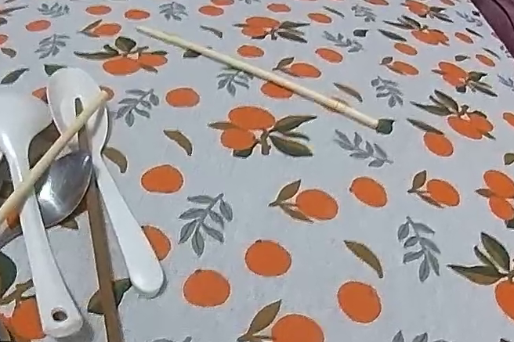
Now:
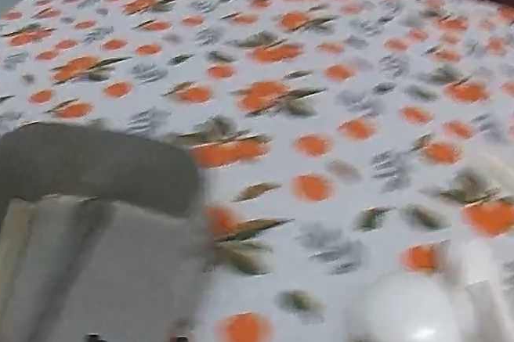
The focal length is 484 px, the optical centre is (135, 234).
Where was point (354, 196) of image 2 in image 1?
[7, 65]
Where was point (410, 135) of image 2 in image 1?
[87, 22]
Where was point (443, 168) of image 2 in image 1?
[100, 39]
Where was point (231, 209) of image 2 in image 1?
out of view
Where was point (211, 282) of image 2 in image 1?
out of view
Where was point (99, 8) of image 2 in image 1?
out of view
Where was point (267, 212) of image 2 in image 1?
out of view
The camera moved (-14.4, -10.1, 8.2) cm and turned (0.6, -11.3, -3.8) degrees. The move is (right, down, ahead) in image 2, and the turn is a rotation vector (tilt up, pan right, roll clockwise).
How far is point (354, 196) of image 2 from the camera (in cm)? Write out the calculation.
Same point in image 1: (7, 65)
Lens distortion: too large to triangulate
Estimated depth ~ 25.6 cm
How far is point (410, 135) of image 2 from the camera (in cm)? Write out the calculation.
Same point in image 1: (87, 22)
Lens distortion: too large to triangulate
Estimated depth ~ 28.3 cm
